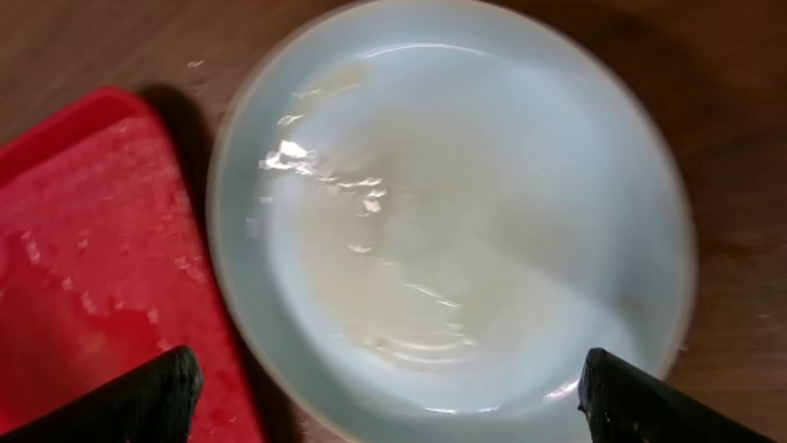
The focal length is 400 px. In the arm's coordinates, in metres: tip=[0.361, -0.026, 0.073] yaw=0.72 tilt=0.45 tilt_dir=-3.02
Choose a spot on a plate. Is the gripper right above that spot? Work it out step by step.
Plate: at (449, 231)
Spot straight below the gripper: (462, 269)
Gap right in the image: about -0.007 m
Gap up in the image: about 0.015 m
Image right, in the arm's axes = (cos(yaw), sin(yaw)) = (cos(0.72), sin(0.72)) = (0.752, 0.659)
Image up, in the arm's axes = (-sin(yaw), cos(yaw)) = (-0.659, 0.752)
Move = gap right * image right + gap up * image up = -0.007 * (0.752, 0.659) + 0.015 * (-0.659, 0.752) = (-0.015, 0.007) m
New position = tip + move = (0.361, -0.026) + (-0.015, 0.007) = (0.346, -0.019) m
Length of the move = sqrt((-0.015)^2 + 0.007^2) = 0.017 m
Lined up (within 0.02 m)? 0.017 < 0.02, so yes
